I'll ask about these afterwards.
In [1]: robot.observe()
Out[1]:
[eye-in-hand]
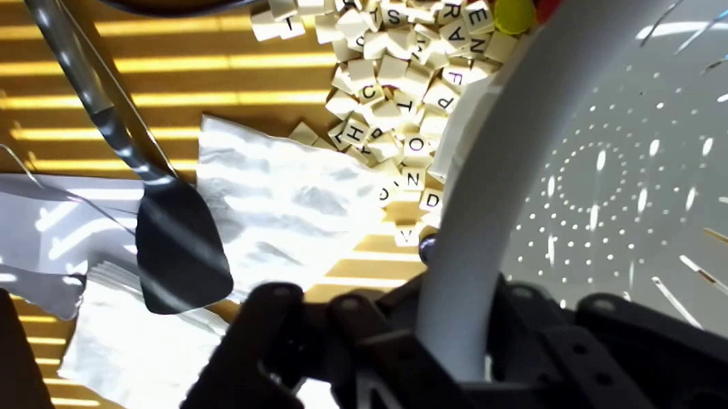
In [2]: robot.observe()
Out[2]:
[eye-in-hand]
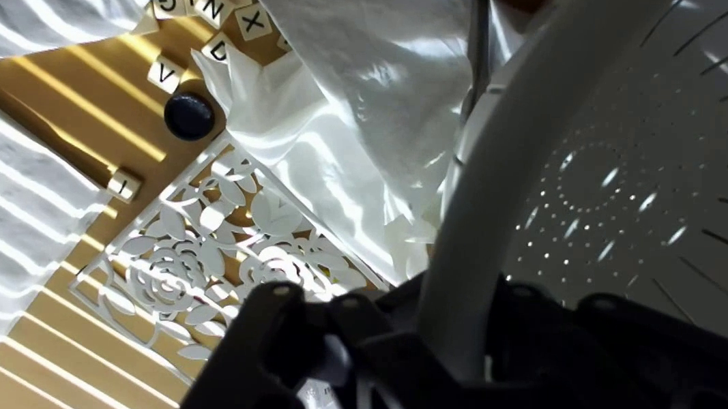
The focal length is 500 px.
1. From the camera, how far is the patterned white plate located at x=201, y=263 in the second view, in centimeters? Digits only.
33.4
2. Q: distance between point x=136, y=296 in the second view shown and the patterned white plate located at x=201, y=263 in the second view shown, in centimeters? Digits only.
4.9
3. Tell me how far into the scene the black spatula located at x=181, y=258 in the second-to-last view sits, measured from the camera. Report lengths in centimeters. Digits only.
43.2
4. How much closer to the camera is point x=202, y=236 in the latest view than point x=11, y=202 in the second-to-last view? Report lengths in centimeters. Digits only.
12.9
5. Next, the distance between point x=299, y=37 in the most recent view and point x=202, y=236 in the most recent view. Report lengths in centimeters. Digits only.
15.2
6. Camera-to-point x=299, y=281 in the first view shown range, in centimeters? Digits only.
44.9
